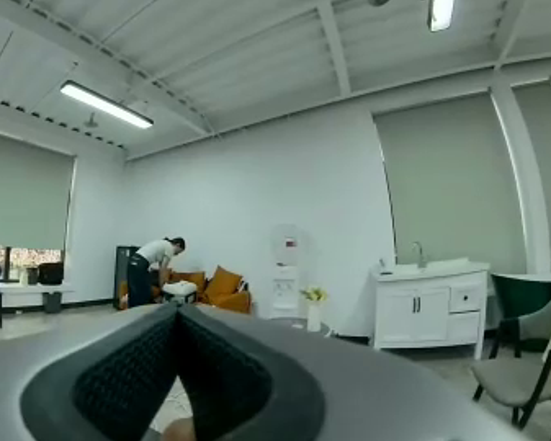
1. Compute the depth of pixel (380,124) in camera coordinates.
It's roughly 114.7 inches from the lens.
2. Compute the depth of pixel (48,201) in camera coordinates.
It's roughly 102.2 inches from the lens.
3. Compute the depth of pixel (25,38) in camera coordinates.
It's roughly 37.1 inches from the lens.
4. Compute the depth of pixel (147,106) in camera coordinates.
It's roughly 104.7 inches from the lens.
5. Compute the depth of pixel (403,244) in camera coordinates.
It's roughly 110.0 inches from the lens.
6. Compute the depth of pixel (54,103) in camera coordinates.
It's roughly 79.4 inches from the lens.
